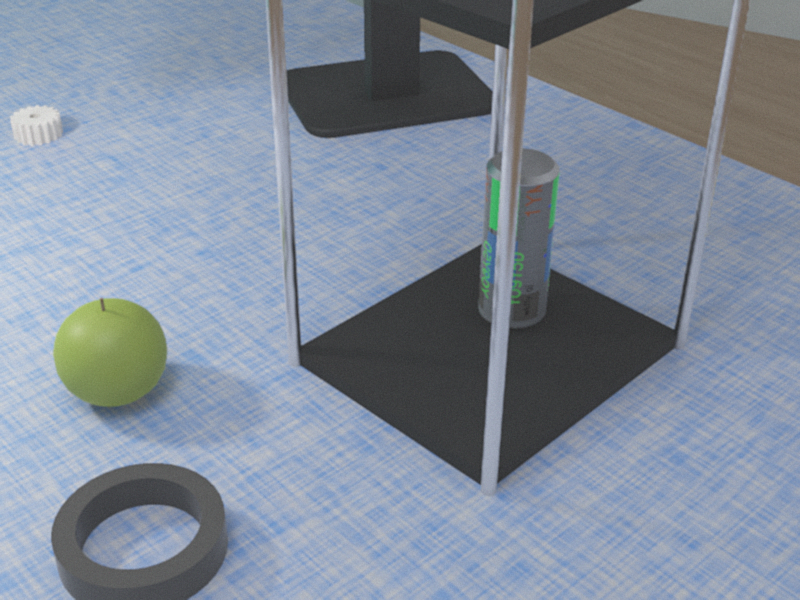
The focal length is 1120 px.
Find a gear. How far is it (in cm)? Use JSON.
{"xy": [36, 125], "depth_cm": 113.7}
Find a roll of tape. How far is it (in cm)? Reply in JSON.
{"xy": [132, 494], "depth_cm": 72.2}
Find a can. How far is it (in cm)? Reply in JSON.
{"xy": [528, 237], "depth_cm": 81.7}
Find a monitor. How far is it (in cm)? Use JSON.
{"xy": [386, 83], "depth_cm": 121.1}
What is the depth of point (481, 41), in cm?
338.9
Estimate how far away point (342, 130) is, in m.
1.162
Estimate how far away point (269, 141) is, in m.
1.159
